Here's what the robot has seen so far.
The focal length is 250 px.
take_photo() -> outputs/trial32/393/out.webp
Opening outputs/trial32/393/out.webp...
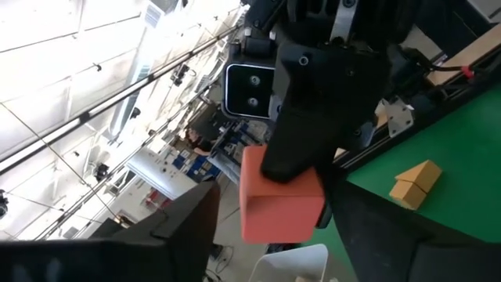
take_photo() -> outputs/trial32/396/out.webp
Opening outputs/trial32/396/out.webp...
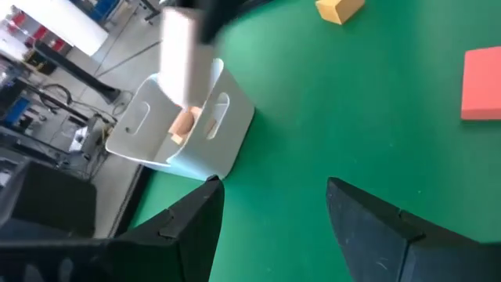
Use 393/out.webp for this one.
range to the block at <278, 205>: 0.10 m
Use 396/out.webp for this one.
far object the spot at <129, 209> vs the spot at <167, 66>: the spot at <129, 209>
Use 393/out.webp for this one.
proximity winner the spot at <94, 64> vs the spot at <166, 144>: the spot at <94, 64>
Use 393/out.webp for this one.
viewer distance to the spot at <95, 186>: 4.50 m
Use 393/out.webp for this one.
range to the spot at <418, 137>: 0.46 m
